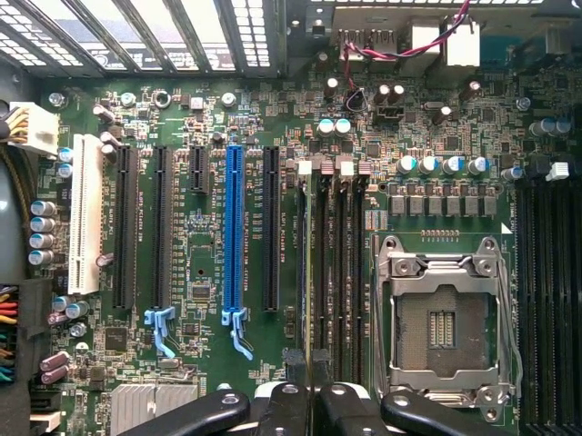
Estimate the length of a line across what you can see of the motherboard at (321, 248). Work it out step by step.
True size: about 27.3 cm
Endpoints: (34, 251), (516, 247)
Size in pixels = sqrt((516 - 34)^2 + (251 - 247)^2) = 482 px
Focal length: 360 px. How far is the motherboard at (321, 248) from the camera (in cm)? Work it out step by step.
Distance = focal length * true size / size in pixels = 360 * 27.3 / 482 = 20.4 cm
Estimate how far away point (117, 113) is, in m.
0.208
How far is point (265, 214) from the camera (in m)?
0.200
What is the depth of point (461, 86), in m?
0.206
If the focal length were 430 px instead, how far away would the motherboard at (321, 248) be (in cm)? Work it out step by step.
Distance = focal length * true size / size in pixels = 430 * 27.3 / 482 = 24.4 cm
